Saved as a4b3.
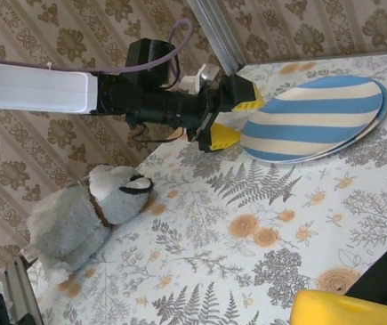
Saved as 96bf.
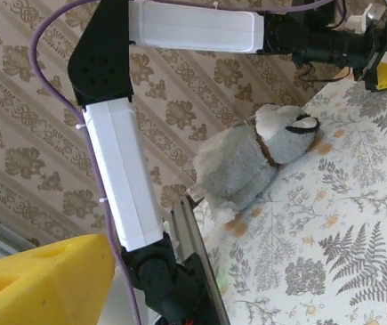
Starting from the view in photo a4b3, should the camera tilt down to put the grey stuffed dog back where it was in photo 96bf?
yes

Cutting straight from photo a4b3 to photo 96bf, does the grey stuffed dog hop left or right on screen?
right

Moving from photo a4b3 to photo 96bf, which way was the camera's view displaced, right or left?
left

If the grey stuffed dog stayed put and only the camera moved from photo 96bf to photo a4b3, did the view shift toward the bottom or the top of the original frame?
the top

